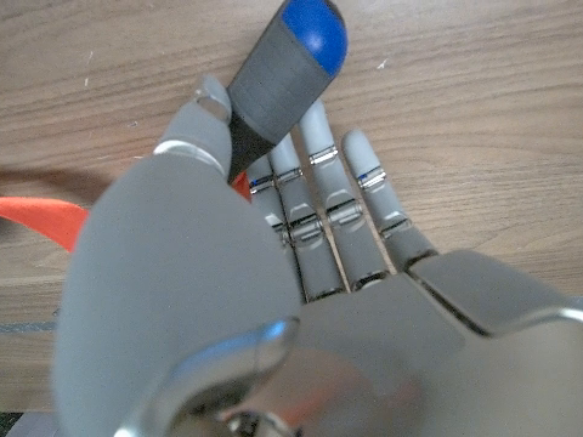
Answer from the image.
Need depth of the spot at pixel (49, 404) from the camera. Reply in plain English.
50.1 centimeters.
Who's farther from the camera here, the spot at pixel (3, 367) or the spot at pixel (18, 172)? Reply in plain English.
The spot at pixel (3, 367), by depth.
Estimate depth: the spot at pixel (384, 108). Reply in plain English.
About 18.5 centimeters.
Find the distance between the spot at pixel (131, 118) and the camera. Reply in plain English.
It's about 19.7 centimeters away.
